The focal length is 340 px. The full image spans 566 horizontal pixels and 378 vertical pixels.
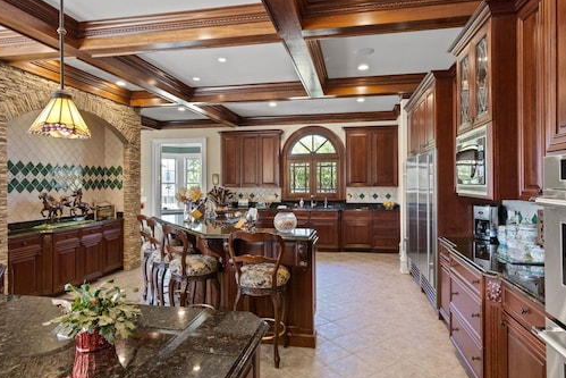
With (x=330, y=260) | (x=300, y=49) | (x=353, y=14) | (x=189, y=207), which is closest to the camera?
(x=353, y=14)

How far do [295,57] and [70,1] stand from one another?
6.63ft

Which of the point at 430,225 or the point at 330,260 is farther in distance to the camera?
the point at 330,260

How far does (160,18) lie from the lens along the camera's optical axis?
3068 millimetres

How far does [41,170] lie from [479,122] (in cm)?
558

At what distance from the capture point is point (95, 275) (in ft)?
17.3

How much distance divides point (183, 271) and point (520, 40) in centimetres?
322

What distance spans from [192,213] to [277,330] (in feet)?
7.18

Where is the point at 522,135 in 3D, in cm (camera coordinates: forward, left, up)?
(222, -160, 36)

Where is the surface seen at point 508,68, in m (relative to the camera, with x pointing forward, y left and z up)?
(2.26, -1.55, 0.83)

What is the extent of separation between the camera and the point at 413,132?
5036 millimetres

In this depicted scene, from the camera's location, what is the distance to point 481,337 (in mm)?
2340

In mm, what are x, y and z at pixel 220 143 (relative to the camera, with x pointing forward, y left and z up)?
(8119, 1471, 1088)

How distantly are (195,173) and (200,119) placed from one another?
1362 mm

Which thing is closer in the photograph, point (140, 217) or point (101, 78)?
point (140, 217)

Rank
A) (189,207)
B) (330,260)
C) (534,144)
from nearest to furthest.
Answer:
(534,144) < (189,207) < (330,260)

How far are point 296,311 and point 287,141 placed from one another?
5052 mm

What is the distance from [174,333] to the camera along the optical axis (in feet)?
4.57

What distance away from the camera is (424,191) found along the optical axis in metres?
4.25

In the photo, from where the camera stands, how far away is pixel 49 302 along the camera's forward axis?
1765 millimetres

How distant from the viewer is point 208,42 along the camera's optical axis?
3.12 m

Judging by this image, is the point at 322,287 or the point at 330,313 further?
the point at 322,287

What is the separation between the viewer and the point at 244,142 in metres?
7.93
